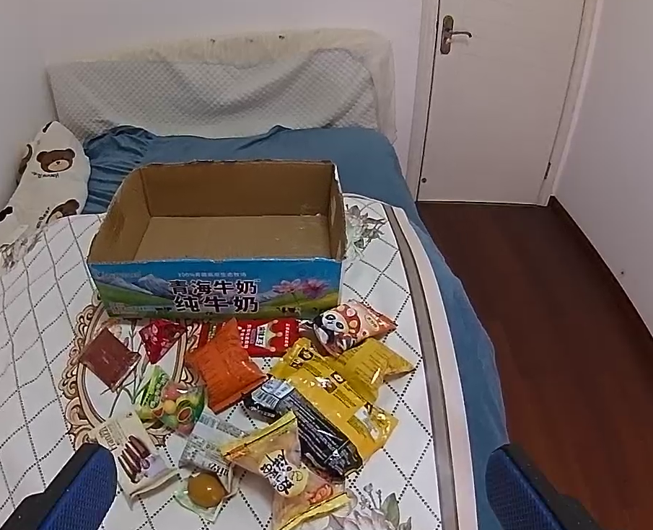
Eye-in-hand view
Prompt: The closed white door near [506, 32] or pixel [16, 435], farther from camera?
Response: The closed white door near [506, 32].

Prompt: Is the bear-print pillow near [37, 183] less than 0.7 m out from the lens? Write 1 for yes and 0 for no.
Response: 0

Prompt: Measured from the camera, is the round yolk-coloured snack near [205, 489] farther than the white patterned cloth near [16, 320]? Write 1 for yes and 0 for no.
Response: 0

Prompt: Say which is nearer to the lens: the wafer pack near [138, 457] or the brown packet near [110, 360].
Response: The wafer pack.

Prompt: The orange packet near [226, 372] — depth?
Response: 53.3 cm.

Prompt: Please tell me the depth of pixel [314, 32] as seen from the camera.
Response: 174.0 cm.

